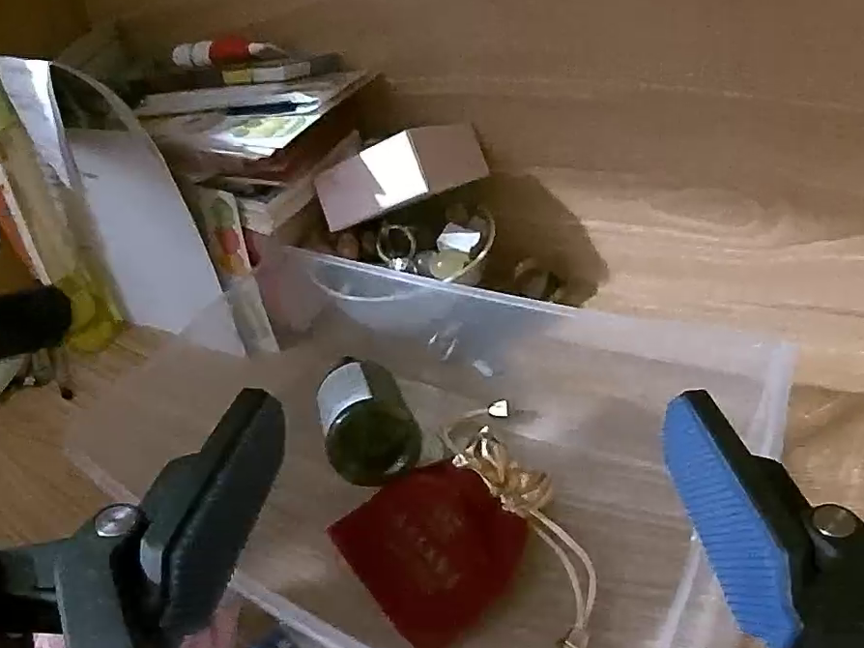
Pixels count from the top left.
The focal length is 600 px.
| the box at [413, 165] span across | 3 centimeters |
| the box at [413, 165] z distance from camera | 29 centimeters |
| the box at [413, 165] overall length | 10 centimeters |
